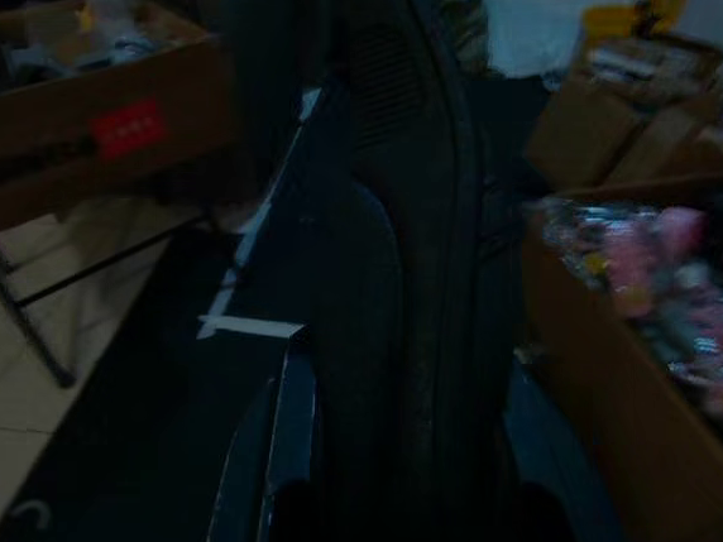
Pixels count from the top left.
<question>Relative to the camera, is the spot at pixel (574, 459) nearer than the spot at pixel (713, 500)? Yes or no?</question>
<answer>yes</answer>
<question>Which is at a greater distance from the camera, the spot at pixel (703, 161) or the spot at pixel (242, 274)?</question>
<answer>spot at pixel (242, 274)</answer>
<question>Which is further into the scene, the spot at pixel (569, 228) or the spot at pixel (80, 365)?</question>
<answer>spot at pixel (80, 365)</answer>
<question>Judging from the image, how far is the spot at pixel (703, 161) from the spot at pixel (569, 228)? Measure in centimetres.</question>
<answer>43.4</answer>
